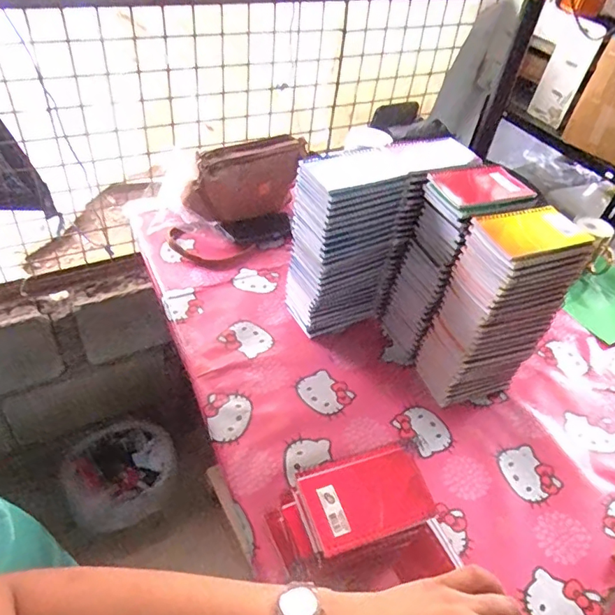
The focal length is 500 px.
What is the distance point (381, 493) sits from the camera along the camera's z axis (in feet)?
1.750

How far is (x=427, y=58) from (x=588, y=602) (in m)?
1.139

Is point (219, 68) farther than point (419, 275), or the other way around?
point (219, 68)

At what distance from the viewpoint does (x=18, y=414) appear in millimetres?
1189

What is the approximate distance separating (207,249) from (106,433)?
642 mm

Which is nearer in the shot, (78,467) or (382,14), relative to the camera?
(382,14)

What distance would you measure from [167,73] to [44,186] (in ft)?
1.069

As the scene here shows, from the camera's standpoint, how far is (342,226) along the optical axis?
0.699m

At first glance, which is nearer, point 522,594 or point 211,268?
point 522,594

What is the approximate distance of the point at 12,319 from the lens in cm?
105.2

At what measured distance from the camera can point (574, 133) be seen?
1.080m

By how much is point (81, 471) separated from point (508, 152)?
4.921 ft

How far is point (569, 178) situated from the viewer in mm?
1599

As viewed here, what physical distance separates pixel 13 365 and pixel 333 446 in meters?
0.805

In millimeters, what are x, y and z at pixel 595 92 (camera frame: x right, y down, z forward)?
(587, -439, 1021)

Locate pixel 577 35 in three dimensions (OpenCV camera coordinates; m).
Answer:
(0.568, -0.571, 1.052)

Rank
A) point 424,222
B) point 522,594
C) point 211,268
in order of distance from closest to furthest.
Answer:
point 522,594 < point 424,222 < point 211,268

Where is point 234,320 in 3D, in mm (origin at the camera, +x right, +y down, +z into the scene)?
(-124, 22, 847)

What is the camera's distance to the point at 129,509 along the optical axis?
1248 millimetres

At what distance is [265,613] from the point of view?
0.312 meters

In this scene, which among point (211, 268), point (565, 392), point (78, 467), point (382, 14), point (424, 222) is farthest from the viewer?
point (78, 467)

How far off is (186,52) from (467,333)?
73.4cm

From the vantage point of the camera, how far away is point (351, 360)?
81.6 cm
